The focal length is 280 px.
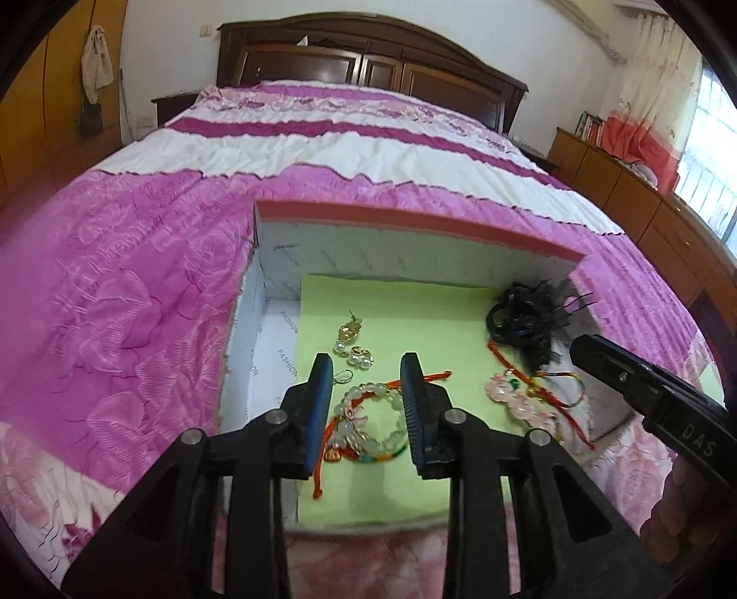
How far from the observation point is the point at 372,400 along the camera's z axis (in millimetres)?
168

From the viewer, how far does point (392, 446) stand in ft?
0.482

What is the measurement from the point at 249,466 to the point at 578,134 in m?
2.758

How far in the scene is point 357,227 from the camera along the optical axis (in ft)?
0.568

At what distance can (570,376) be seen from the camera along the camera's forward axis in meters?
0.203

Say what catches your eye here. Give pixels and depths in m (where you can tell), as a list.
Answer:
- box [414, 221]: 0.172 m
- pale bead bracelet [368, 414]
- bed [137, 276]: 0.172 m

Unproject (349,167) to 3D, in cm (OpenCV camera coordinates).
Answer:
(-2.2, -19.9, 41.4)

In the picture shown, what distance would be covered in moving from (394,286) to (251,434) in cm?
16.3

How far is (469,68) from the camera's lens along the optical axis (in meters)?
1.322

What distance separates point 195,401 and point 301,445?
0.348 ft

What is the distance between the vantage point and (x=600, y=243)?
48.4 cm

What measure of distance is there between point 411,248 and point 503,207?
0.364m

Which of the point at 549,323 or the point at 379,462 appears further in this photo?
the point at 549,323

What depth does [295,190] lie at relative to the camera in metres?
0.309

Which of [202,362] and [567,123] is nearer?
[202,362]

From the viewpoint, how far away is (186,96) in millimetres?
1044

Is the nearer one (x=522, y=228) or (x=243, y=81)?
(x=522, y=228)

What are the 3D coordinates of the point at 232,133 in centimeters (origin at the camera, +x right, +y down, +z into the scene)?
(-32.7, -39.8, 56.6)
